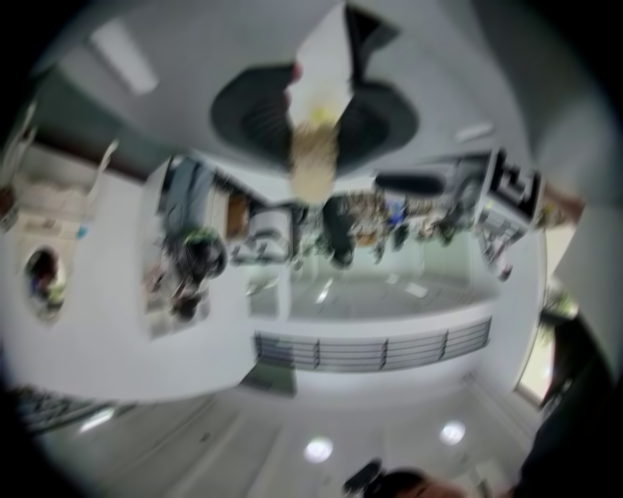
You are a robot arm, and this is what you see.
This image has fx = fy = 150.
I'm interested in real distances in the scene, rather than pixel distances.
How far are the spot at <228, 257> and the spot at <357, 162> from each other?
Looks like 9.7 ft.

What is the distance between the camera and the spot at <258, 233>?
The spot at <258, 233> sits about 7.5 ft away.

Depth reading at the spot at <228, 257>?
It's about 8.4 ft away.

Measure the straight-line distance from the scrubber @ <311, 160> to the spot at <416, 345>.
approx 13.2 ft

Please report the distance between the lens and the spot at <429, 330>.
Its depth is about 7.6 ft.

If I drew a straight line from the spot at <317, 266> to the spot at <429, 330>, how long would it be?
About 15.8 ft, straight-line.

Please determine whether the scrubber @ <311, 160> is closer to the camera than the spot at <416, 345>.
yes

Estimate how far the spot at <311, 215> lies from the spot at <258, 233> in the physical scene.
My estimate is 5.0 ft.

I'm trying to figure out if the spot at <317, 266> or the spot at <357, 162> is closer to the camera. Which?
The spot at <357, 162> is in front.

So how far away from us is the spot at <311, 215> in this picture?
Estimated at 11.1 ft.

